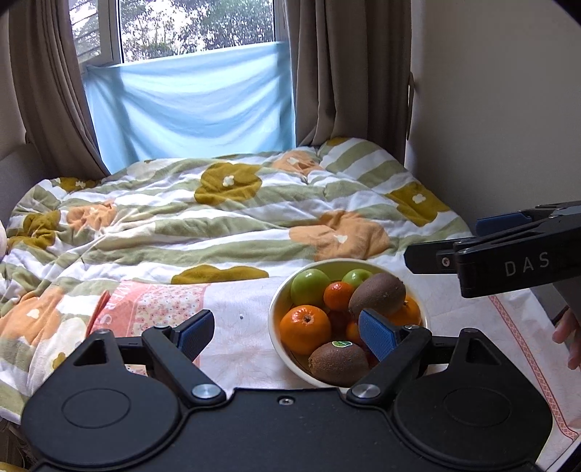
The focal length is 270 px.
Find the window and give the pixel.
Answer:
(196, 25)

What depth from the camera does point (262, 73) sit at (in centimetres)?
121.3

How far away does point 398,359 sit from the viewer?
76 millimetres

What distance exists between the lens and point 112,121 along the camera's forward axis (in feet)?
3.895

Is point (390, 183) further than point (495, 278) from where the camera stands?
Yes

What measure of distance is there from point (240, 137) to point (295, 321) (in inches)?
53.47

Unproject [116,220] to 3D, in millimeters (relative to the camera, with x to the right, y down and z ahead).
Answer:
(-635, -119, 861)

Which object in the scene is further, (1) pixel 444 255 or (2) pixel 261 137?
(2) pixel 261 137

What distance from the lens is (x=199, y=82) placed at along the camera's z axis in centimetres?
118.5

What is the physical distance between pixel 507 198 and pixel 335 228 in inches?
26.37

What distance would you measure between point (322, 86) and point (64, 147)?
1.400 m

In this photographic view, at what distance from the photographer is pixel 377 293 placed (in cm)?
27.4

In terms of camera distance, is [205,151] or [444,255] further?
[205,151]

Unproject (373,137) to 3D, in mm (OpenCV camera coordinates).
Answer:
(466, -617, 1316)

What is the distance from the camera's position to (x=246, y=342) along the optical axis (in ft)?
1.073

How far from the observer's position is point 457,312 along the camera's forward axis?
0.341 metres

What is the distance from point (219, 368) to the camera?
29.9cm

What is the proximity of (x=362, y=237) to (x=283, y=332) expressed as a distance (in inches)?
20.23
